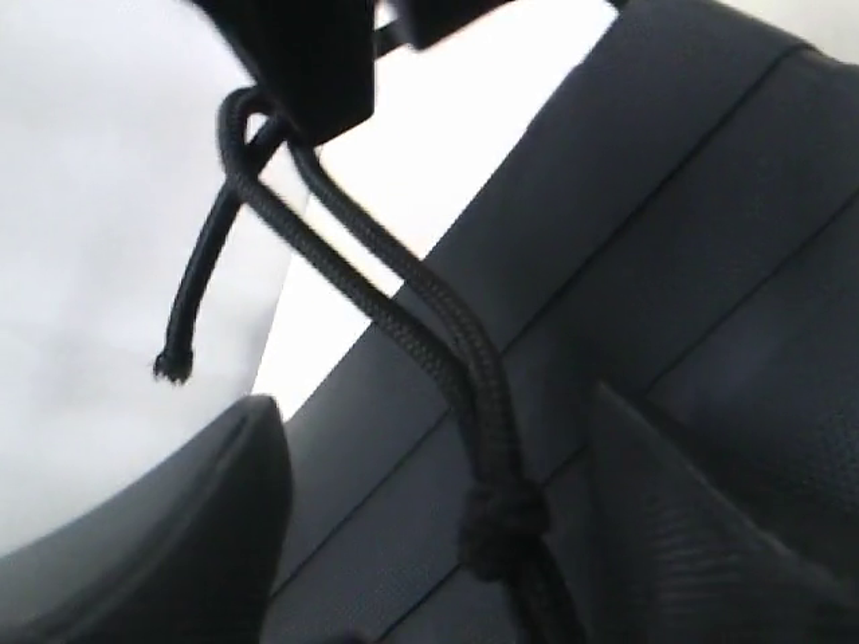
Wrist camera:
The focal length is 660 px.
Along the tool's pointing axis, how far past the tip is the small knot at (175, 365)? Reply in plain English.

The fingertips would draw even with the small knot at (175, 365) after a forward move of 0.086 m.

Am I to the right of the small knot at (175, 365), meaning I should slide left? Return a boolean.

True

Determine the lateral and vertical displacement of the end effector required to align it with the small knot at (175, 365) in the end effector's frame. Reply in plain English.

The alignment correction needed for the small knot at (175, 365) in the gripper frame is 0.081 m left and 0.023 m down.

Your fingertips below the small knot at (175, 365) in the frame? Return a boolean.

True.

